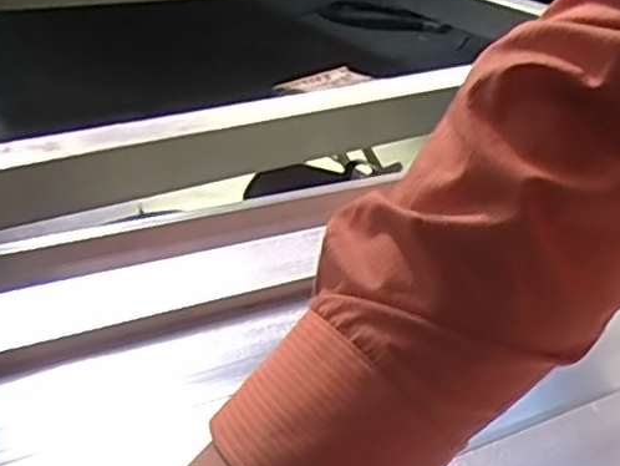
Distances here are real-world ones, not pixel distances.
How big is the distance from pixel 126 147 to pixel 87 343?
80.4cm

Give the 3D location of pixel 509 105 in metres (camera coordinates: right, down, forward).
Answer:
(0.071, -0.045, 0.258)

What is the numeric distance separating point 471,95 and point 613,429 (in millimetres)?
304

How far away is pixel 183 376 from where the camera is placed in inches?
20.39

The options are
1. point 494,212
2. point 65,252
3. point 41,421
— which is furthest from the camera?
point 65,252

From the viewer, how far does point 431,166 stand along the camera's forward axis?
27.4 centimetres

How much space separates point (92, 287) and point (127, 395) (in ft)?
0.350

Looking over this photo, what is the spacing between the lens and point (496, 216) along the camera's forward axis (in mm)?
246

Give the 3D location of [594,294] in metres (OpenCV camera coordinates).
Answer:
(0.104, 0.023, 0.263)

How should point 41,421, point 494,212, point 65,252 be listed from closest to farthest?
point 494,212, point 41,421, point 65,252

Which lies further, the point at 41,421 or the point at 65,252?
the point at 65,252

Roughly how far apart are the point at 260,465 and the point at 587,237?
0.136 metres

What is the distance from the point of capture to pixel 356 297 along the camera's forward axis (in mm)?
269

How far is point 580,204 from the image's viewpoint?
0.810 feet

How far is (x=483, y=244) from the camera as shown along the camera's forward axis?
24.6 cm

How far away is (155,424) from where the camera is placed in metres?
0.485

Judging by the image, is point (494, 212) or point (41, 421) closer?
point (494, 212)

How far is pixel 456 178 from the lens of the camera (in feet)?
0.847

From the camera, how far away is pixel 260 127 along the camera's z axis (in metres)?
1.406

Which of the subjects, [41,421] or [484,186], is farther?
[41,421]

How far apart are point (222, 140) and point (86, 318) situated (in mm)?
864

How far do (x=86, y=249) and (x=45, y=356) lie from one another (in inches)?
4.44

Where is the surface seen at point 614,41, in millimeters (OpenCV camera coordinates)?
(102, -64, 243)
